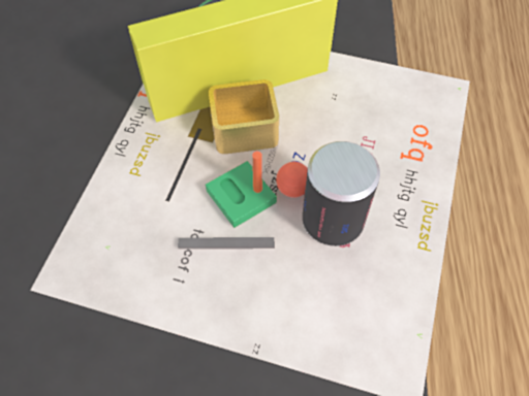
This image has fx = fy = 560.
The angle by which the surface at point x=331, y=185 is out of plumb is 89°.
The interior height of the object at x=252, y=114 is 4.5 cm.
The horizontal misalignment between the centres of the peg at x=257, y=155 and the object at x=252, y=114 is 10.3 cm.
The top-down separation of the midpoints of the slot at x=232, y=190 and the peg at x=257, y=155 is 3.0 cm.
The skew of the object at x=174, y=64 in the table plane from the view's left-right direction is 22°.
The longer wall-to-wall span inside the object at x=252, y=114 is 7.0 cm.
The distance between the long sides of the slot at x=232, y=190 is 1.7 cm.
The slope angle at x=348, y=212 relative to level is 90°.
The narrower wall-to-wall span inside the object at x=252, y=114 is 5.9 cm.
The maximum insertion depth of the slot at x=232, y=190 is 0.7 cm.
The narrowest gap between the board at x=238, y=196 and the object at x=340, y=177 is 3.4 cm.
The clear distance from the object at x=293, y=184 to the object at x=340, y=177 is 0.5 cm.
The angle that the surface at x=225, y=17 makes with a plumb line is 90°.
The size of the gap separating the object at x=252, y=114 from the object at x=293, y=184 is 4.5 cm.
